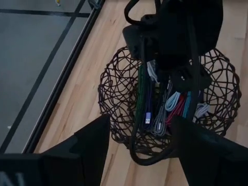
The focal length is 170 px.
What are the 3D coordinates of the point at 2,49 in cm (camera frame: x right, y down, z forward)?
(-157.6, -56.8, 220.1)

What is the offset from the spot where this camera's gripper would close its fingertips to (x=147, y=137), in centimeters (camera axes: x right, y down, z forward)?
(4.9, 9.7, 33.1)

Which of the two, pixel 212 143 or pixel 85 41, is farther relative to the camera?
pixel 85 41

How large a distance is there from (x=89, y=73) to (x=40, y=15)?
7.261 ft

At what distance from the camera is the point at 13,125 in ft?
5.45

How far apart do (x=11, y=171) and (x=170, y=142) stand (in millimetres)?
418

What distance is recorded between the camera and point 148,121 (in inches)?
16.86

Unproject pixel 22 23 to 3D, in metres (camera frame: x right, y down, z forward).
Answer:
(-1.393, -0.954, 2.319)

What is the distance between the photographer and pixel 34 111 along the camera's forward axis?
5.464 feet

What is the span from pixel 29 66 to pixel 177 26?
7.006 feet

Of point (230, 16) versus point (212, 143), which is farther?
point (230, 16)

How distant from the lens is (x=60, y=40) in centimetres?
199.2

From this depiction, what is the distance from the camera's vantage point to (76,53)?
623mm

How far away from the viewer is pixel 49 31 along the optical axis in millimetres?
2110

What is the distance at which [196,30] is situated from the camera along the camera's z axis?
16.4 centimetres

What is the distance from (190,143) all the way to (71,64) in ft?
1.92

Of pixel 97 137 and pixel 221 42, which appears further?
pixel 221 42

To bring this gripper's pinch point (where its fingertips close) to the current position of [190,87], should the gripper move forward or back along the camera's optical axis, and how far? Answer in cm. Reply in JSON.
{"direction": "forward", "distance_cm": 12.4}

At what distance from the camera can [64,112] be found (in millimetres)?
541

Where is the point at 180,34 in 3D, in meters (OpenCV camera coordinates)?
(0.060, -0.061, 0.175)

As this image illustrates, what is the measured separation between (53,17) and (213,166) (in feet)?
8.30

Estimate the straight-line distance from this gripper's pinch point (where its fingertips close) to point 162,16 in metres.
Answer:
0.11

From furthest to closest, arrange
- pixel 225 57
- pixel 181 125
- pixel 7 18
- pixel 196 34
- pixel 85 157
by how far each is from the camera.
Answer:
1. pixel 7 18
2. pixel 225 57
3. pixel 196 34
4. pixel 181 125
5. pixel 85 157

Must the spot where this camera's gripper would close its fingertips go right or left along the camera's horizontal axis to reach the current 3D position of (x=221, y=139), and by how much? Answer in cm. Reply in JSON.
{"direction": "right", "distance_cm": 2.9}

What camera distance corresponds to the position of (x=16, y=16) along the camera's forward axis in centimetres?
242.1

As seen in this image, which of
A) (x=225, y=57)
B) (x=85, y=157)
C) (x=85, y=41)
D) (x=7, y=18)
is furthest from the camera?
(x=7, y=18)

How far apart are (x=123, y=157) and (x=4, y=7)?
125.01 inches
